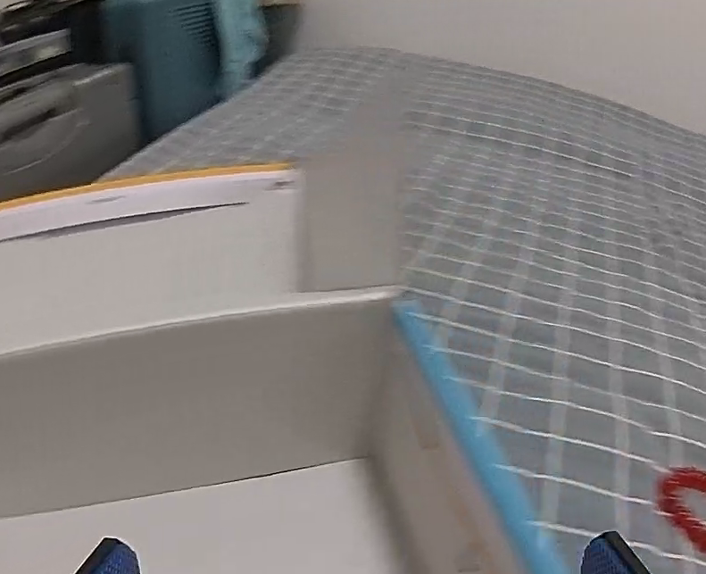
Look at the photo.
The range from the camera to the point at x=386, y=536 is 0.276 metres.
Seen from the camera, the bed located at x=586, y=238 lies at a depth of 0.627 metres.
The scene depth at the point at x=224, y=552 is 0.261 metres.
The distance between the lens and the point at x=88, y=515 is 0.268 metres.
